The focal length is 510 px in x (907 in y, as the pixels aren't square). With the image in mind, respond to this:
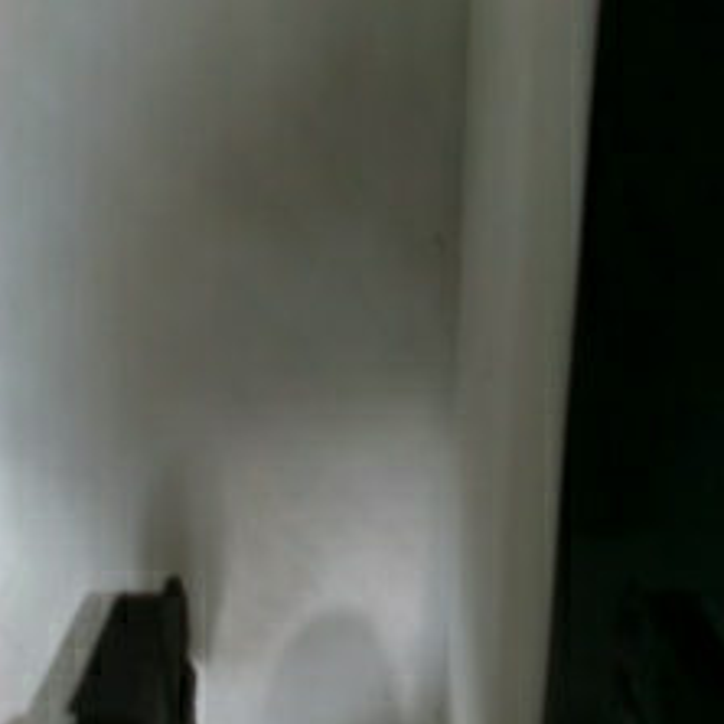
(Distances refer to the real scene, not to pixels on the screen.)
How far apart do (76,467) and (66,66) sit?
0.036 m

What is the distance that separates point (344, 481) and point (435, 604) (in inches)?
0.84

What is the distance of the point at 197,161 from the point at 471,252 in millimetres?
43

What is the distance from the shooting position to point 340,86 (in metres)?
0.077

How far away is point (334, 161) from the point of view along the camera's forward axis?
0.079 metres

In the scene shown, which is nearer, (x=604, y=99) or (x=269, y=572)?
(x=604, y=99)

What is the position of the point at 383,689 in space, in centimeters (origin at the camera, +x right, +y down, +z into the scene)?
(0.4, 3.4, 9.7)

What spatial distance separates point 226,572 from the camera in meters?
0.091

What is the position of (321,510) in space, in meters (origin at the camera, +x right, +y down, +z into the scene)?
(-0.007, 0.015, 0.090)

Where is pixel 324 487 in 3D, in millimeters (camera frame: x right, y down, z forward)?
(-6, 12, 89)

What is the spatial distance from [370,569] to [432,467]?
0.050 feet

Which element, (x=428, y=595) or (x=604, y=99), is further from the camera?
(x=428, y=595)

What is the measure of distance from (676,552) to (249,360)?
0.072 metres

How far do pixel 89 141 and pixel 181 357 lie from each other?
0.022 meters

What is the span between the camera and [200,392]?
85 millimetres

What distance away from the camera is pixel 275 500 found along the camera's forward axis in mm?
89

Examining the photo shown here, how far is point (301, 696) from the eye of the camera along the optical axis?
9.6 centimetres

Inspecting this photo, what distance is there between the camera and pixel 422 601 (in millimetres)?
94

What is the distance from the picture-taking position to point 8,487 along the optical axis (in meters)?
0.088

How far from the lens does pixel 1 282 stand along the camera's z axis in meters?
0.081

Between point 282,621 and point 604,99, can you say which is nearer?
point 604,99
